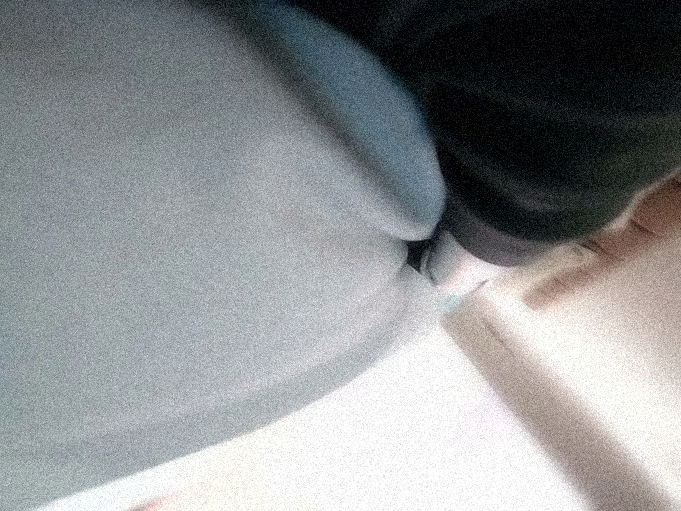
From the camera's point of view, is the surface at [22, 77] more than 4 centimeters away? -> yep
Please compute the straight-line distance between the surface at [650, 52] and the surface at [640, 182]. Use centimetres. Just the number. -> 6.2
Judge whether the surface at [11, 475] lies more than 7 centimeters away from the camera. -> yep
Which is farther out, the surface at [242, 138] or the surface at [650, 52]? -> surface at [242, 138]
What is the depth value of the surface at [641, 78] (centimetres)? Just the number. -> 8.9
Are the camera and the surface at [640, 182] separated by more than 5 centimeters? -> yep
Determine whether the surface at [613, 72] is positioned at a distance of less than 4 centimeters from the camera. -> nope
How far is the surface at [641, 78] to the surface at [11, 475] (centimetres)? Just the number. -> 31.2
